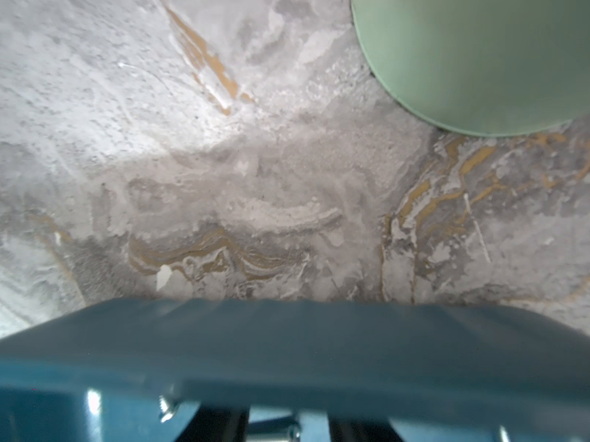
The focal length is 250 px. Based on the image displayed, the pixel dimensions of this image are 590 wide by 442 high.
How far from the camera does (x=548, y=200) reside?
91mm

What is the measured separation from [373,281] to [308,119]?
6.8cm

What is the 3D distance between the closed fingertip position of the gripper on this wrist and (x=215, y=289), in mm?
46

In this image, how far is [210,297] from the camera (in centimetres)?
11.6

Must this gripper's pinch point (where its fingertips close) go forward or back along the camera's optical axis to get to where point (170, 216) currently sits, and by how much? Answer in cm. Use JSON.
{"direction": "forward", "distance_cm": 2.0}

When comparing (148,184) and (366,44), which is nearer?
(366,44)

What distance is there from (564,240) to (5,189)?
0.847ft

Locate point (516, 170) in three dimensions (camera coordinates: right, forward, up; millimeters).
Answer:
(81, 92, 17)

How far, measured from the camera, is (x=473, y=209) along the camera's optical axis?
0.095 m

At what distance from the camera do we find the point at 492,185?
3.68 inches

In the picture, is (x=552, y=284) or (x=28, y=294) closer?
(x=552, y=284)

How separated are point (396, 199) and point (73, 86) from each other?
0.159 metres

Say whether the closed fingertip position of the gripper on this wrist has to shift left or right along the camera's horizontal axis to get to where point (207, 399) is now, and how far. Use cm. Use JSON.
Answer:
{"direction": "left", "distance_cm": 2.0}

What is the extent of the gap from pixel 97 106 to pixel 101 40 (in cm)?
2.8

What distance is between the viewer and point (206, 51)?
0.347 feet

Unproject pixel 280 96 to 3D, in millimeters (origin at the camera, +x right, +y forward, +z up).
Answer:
(-6, 103, 49)

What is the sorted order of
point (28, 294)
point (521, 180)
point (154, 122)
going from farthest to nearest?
point (28, 294), point (154, 122), point (521, 180)

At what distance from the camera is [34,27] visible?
11.8 centimetres

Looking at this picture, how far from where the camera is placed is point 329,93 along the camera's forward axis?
99mm

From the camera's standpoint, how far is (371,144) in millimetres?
99

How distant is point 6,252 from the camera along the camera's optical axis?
13.4 cm

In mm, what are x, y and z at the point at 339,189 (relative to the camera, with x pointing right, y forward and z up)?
(18, 102, 12)

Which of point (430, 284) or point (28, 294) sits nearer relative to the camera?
point (430, 284)

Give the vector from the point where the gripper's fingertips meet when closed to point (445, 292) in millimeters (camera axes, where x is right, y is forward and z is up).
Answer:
(61, 4, 23)

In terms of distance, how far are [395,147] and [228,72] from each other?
76 mm

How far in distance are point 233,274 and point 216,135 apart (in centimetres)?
5.8

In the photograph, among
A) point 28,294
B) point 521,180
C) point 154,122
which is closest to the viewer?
point 521,180
